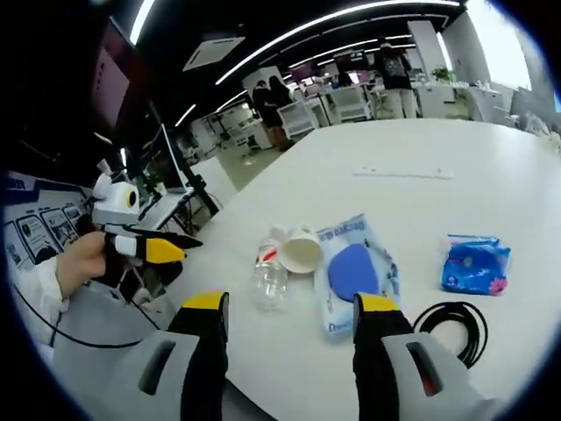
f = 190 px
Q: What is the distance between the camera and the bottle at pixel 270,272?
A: 29.5 centimetres.
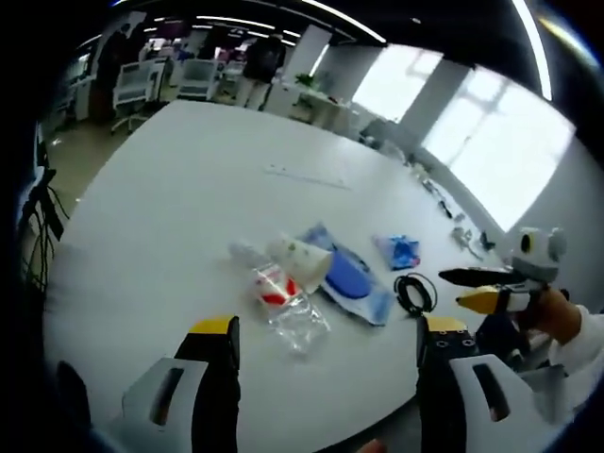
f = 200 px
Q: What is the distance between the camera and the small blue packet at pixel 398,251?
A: 47.8 centimetres.
